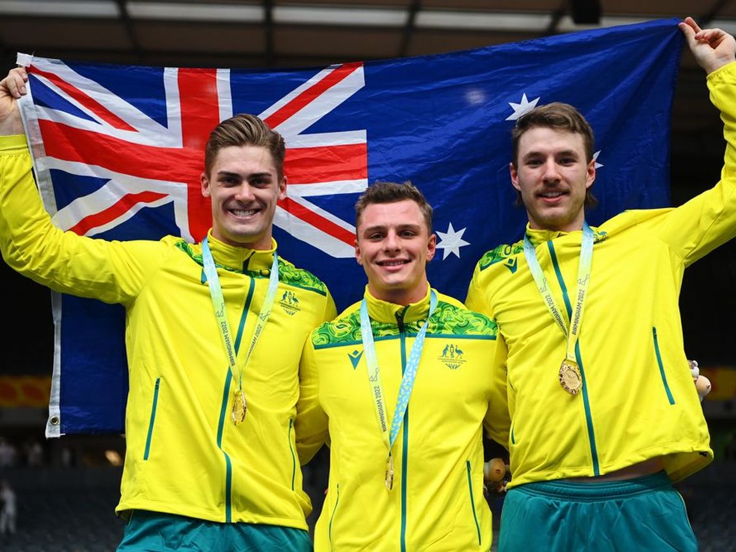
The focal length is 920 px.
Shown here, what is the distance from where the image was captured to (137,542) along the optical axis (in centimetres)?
310

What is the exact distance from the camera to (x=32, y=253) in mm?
3394

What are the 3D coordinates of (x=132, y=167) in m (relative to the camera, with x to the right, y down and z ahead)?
(-1.05, -0.48, 4.13)

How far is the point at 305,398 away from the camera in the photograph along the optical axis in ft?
11.2

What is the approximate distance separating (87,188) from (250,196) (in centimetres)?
103

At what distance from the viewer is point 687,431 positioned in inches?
118

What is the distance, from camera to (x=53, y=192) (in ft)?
13.2

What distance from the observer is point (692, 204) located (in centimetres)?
338

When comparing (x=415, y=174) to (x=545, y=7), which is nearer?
(x=415, y=174)

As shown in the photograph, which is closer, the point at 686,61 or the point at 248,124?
the point at 248,124

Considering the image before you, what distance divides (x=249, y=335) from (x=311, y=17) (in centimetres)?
788

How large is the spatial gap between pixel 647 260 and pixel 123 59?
32.5 feet

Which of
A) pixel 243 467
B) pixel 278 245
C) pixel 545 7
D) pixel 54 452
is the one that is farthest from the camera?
pixel 54 452

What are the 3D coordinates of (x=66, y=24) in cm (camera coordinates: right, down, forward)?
(-348, -290, 1070)

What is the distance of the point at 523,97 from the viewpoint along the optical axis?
4195 millimetres

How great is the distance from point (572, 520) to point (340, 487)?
2.50 feet

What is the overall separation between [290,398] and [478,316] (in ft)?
2.44

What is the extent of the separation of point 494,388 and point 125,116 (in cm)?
210

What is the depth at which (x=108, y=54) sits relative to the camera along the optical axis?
1167cm

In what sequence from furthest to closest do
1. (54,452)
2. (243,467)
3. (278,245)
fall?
(54,452) > (278,245) > (243,467)

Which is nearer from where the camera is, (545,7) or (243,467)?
(243,467)

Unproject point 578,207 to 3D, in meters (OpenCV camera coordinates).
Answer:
(0.78, -0.25, 3.42)

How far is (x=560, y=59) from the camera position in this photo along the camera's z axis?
421 cm
